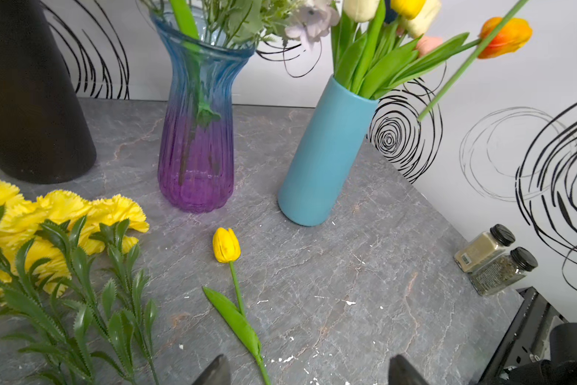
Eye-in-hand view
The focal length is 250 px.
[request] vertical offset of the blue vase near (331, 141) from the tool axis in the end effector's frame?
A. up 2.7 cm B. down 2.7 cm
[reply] A
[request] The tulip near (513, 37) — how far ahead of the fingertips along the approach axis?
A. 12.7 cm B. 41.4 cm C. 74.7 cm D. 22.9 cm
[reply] D
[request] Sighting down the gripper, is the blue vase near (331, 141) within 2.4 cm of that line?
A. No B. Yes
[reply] A
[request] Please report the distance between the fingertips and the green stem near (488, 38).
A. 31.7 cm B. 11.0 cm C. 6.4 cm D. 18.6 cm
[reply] A
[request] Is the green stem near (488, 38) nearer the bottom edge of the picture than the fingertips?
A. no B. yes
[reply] A
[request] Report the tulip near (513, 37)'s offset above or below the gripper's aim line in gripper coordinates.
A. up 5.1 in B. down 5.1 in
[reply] A
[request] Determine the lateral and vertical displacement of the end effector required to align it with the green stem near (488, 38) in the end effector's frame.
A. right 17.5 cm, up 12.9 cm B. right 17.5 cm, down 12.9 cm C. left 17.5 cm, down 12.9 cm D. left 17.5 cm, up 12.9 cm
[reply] A
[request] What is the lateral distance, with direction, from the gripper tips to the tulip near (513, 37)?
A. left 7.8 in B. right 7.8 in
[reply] B
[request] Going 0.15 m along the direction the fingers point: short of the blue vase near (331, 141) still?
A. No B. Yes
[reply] B
